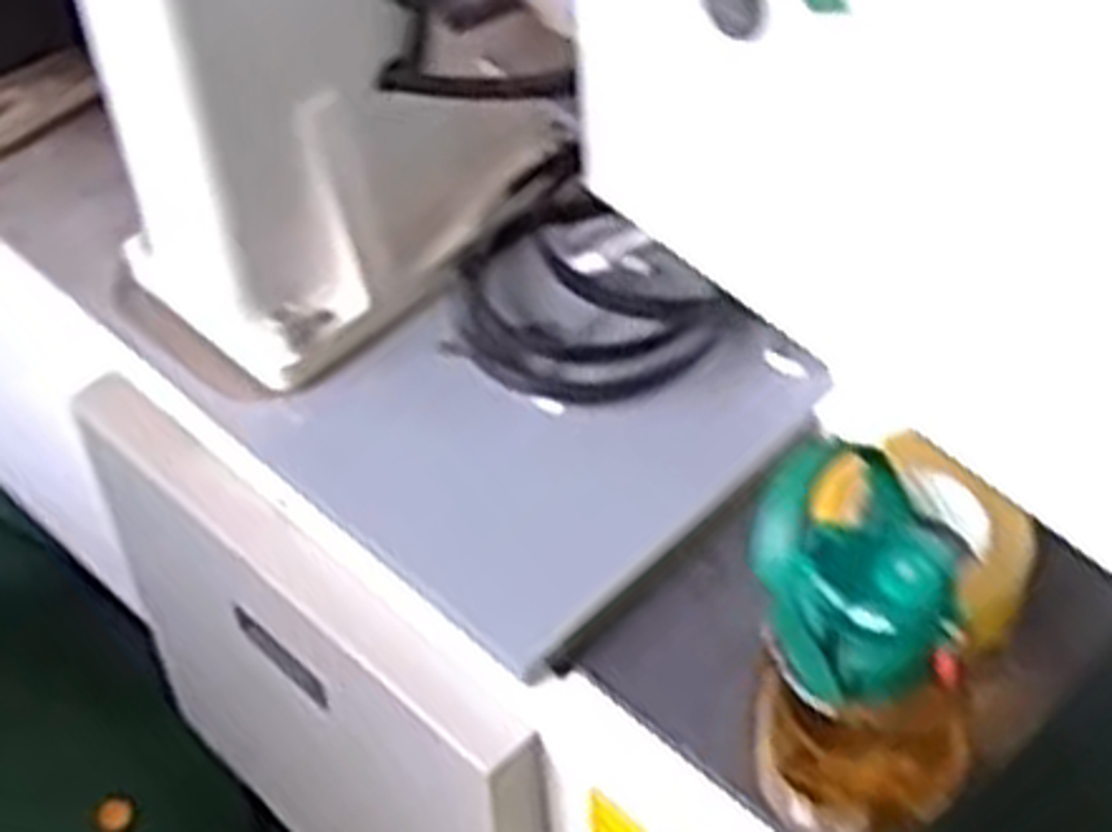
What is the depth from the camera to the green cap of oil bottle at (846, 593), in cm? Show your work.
Opposite edges: (838, 438), (838, 717)
Actual span across the line of sight ≈ 13.9 cm
Span in pixels = 717 - 438 = 279 px
Focal length ≈ 1850 px
Depth = focal length * actual span / span in pixels = 1850 * 13.9 / 279 = 92.2 cm
